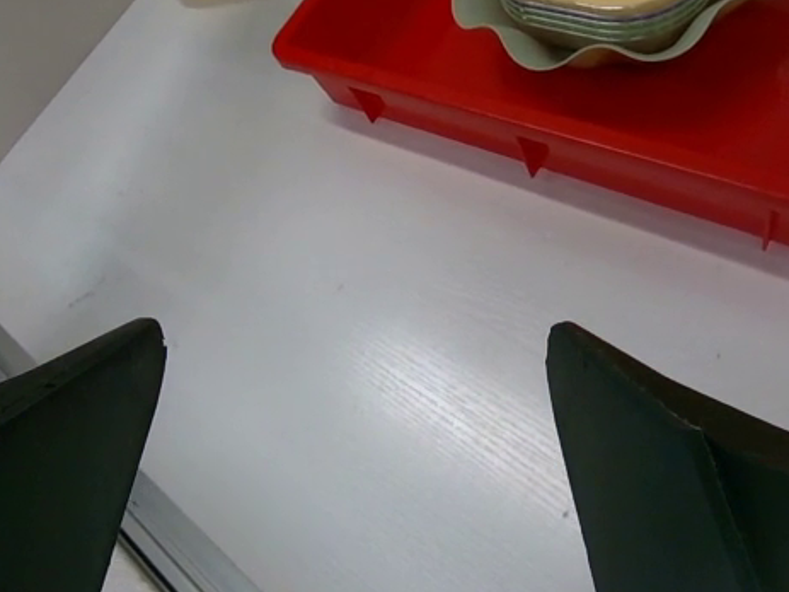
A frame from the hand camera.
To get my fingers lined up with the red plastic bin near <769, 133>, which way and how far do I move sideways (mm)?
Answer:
right by 239 millimetres
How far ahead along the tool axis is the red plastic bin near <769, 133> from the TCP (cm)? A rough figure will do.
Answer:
around 23 centimetres
